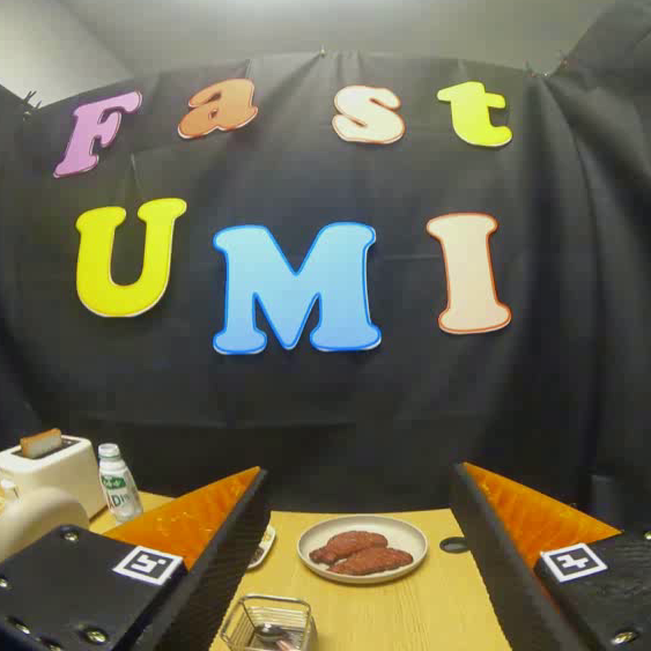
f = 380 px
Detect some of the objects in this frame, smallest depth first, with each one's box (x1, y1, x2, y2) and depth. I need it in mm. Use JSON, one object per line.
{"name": "white plastic bottle", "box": [97, 443, 143, 524], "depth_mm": 447}
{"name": "white round plate", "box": [296, 515, 428, 584], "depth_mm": 529}
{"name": "yellow letter U", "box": [76, 198, 187, 317], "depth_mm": 713}
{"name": "blue letter M", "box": [213, 222, 380, 355], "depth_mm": 767}
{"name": "orange letter a", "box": [178, 79, 258, 140], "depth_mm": 774}

